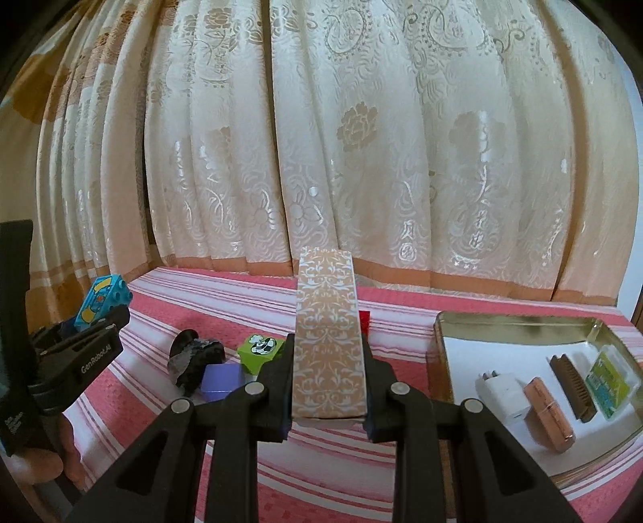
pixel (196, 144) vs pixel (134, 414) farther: pixel (196, 144)
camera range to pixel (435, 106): 28 centimetres
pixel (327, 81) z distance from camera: 32 centimetres
